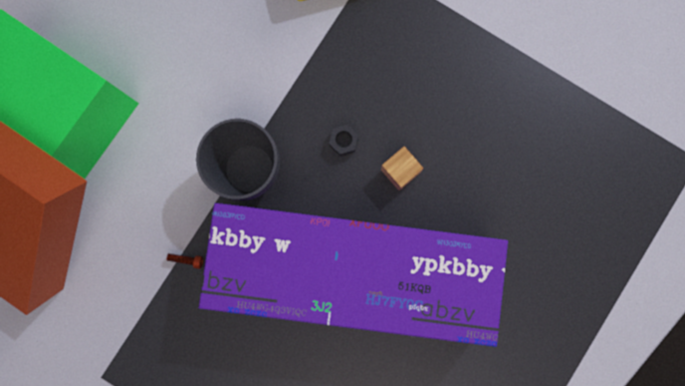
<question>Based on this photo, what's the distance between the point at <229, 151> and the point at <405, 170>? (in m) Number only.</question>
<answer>0.127</answer>
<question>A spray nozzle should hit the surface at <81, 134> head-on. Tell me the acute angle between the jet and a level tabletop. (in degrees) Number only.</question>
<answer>0</answer>
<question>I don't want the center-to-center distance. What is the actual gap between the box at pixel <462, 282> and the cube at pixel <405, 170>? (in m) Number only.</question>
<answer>0.030</answer>
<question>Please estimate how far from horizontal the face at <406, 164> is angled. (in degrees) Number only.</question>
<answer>0</answer>
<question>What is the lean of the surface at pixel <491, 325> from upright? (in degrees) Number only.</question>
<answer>90</answer>
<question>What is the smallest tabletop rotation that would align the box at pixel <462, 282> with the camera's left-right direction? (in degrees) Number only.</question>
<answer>7</answer>
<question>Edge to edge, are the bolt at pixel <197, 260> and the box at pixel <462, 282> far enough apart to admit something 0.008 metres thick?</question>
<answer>Yep.</answer>
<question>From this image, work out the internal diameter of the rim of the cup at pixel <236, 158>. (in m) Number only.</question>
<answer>0.049</answer>
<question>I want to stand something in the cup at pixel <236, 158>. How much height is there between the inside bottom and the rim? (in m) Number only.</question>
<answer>0.042</answer>
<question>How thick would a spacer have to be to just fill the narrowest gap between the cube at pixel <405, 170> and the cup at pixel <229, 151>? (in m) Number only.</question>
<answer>0.071</answer>
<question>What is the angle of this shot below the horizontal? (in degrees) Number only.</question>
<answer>83</answer>
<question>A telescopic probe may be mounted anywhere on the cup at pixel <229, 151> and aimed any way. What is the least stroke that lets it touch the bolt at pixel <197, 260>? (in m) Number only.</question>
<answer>0.050</answer>
